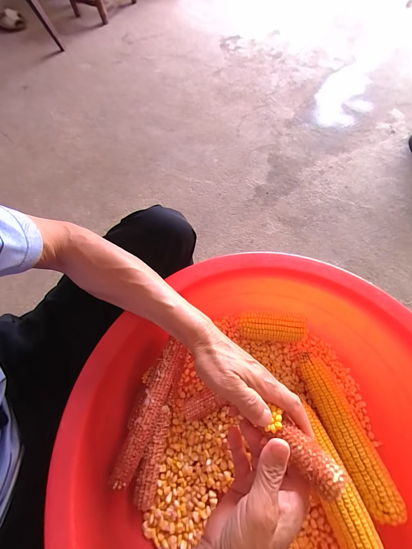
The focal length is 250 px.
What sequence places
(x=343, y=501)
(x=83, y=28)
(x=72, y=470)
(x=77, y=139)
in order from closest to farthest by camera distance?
(x=72, y=470)
(x=343, y=501)
(x=77, y=139)
(x=83, y=28)

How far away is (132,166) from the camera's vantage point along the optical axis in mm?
1058

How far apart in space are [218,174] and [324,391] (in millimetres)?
932

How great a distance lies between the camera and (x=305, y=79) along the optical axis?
1329mm

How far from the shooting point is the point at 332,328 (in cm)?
45.1

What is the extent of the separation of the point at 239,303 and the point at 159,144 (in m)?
0.960

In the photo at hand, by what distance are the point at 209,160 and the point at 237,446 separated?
107.6 cm

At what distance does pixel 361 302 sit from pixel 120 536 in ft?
1.496

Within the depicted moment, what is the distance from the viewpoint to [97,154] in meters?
1.065

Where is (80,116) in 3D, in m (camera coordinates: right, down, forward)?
(-0.585, -0.736, 1.146)

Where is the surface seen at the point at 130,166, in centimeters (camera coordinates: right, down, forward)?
(-32.5, -46.5, 106.4)

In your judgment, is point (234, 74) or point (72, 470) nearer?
point (72, 470)

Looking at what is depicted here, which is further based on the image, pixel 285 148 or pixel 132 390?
pixel 285 148

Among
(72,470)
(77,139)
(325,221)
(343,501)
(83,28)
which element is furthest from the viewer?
(83,28)

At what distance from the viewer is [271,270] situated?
1.297 ft

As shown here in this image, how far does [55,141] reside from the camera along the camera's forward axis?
1.100 m

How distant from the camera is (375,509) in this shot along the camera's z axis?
1.080ft

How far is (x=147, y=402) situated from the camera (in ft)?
1.193

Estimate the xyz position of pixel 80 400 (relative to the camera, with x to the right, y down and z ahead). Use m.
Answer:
(-0.158, 0.159, 0.309)

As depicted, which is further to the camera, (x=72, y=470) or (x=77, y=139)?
(x=77, y=139)

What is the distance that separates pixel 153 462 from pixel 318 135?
140.2cm

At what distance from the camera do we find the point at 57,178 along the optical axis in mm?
1031

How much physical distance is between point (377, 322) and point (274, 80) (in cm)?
149.6
